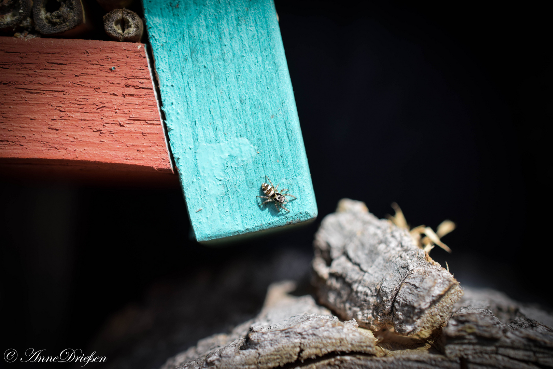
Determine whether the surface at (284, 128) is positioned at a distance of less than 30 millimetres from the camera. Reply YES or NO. NO
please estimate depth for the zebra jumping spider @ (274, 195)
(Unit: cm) 5.6 centimetres
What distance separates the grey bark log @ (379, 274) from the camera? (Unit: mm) 60 millimetres
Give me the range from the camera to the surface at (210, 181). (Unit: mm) 56 millimetres
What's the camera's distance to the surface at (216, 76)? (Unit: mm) 56 millimetres
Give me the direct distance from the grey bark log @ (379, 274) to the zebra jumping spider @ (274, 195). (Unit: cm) 2.6 centimetres
